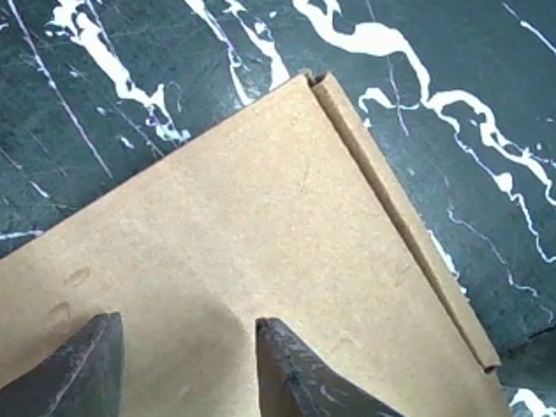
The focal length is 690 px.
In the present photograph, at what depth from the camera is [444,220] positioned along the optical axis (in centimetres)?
24.9

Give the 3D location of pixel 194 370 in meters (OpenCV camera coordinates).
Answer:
(-0.019, 0.036, 0.151)

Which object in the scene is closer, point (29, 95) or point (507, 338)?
point (29, 95)

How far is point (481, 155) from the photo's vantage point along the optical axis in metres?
0.259

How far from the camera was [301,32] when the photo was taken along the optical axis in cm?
23.6

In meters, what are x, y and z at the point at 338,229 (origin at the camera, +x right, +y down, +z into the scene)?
(0.014, 0.005, 0.170)

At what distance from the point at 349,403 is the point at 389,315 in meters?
0.080

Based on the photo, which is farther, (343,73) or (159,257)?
(343,73)

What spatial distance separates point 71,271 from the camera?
14.4cm

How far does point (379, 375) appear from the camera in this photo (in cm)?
17.0

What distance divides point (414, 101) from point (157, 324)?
140 mm

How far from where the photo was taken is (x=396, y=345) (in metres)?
0.173

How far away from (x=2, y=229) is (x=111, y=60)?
6.1 centimetres

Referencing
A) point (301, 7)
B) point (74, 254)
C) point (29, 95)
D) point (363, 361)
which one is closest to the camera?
point (74, 254)

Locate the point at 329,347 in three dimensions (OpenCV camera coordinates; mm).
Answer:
(12, 33, 165)

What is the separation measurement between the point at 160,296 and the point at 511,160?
16.2cm

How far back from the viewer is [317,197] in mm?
169

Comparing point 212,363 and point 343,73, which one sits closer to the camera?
point 212,363

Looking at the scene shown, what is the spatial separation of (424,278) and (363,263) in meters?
0.018

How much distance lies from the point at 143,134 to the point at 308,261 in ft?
0.243

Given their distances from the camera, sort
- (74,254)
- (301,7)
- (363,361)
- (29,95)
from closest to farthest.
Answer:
(74,254), (363,361), (29,95), (301,7)

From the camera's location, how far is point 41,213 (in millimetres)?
193

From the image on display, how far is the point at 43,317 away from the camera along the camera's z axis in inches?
5.52
